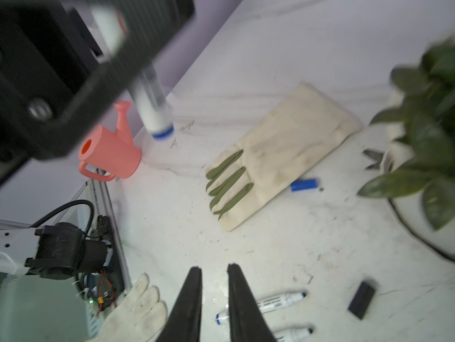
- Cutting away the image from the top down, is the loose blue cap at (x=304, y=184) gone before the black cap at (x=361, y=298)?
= yes
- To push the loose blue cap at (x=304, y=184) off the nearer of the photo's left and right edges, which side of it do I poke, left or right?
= left
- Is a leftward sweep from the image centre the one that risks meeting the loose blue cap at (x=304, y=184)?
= no
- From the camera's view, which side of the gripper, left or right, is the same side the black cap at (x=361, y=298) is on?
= right
